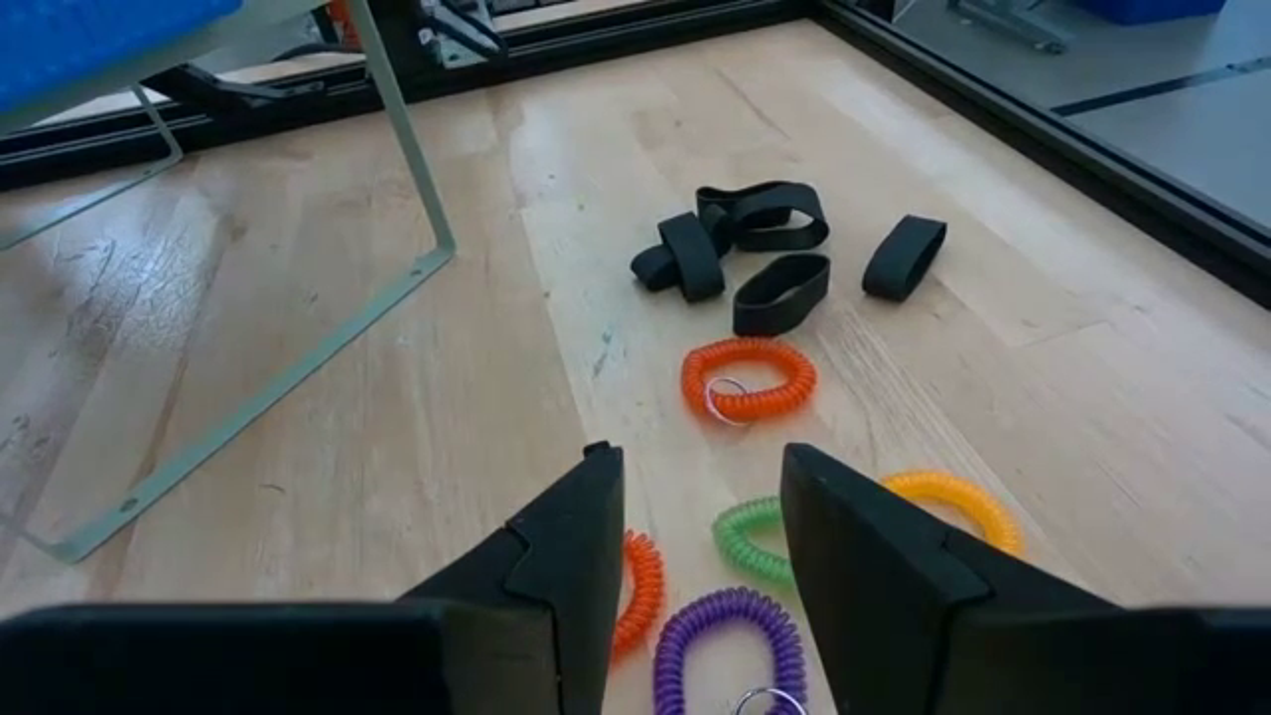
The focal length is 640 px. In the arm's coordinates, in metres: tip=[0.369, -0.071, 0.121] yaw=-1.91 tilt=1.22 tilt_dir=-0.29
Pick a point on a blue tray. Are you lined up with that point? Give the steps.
Blue tray: pixel (68, 36)
Spot straight below the gripper: below the picture
Offset right in the picture ≈ -0.173 m
Offset up in the picture ≈ 0.131 m
Picture right, in the arm's axes = (cos(yaw), sin(yaw)) = (cos(-1.91), sin(-1.91)) = (-0.333, -0.943)
Picture up, in the arm's axes = (-sin(yaw), cos(yaw)) = (0.943, -0.333)
Move = offset right × picture right + offset up × picture up = -0.173 × (-0.333, -0.943) + 0.131 × (0.943, -0.333) = (0.181, 0.120) m
New position = tip + move = (0.369, -0.071) + (0.181, 0.120) = (0.550, 0.049) m
Distance to move = √(0.181² + 0.120²) = 0.217 m
Lined up (within 0.02 m)? 0.217 ≥ 0.02, so no
